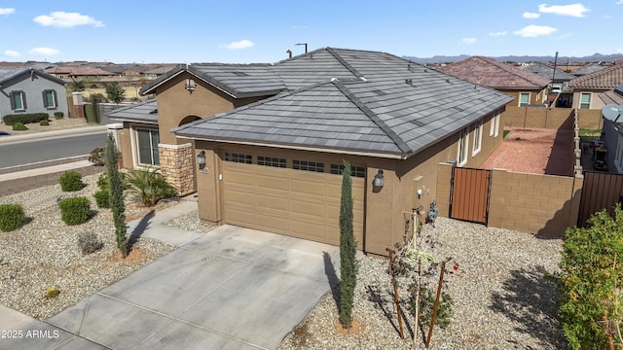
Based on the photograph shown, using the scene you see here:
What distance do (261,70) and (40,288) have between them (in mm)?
12010

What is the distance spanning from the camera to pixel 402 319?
8516mm

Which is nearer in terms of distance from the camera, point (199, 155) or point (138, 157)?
point (199, 155)

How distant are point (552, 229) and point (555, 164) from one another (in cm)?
1125

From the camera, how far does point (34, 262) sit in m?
11.2

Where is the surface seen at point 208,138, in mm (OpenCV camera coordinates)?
(-3006, -1069, 12867)

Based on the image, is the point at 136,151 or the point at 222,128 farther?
the point at 136,151

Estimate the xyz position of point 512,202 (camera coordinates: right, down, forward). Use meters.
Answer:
(5.99, 0.83, 13.10)

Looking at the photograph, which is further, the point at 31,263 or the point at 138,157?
the point at 138,157

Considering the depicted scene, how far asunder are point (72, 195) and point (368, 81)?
41.6ft

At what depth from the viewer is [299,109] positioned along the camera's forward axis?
13477mm

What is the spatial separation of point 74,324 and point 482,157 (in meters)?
19.4

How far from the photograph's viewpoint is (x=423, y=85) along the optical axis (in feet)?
68.2

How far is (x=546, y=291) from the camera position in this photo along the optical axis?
31.3 ft

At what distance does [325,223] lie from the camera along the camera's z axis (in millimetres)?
12242

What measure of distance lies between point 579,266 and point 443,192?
6.92 m

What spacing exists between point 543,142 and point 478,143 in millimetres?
10557

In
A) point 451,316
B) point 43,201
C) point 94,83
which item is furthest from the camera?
point 94,83

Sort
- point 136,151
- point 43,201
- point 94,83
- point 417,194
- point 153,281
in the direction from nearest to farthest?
point 153,281 → point 417,194 → point 43,201 → point 136,151 → point 94,83

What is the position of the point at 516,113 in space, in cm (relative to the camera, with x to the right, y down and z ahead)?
(1614, -487, 3462)

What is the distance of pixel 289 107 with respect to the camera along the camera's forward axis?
13.8 meters

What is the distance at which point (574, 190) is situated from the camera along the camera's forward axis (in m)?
12.2

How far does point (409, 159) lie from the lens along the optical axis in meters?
11.2
